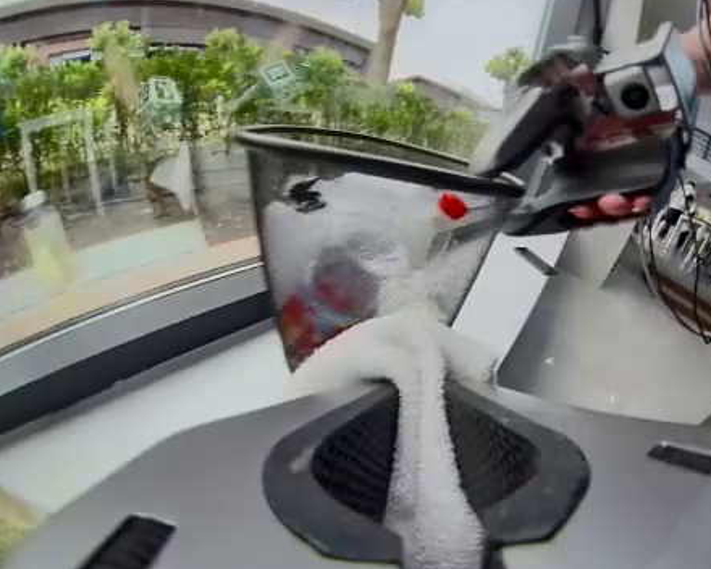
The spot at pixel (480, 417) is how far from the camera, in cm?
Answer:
~7.5 centimeters
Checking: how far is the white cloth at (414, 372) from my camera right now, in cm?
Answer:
~10.4 centimeters
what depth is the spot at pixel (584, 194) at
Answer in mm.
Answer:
~105 millimeters
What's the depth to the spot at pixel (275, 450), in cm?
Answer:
~6.7 centimeters
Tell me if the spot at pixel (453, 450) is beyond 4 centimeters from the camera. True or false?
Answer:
true
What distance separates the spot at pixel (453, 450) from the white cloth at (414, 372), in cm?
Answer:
~3.9 centimeters
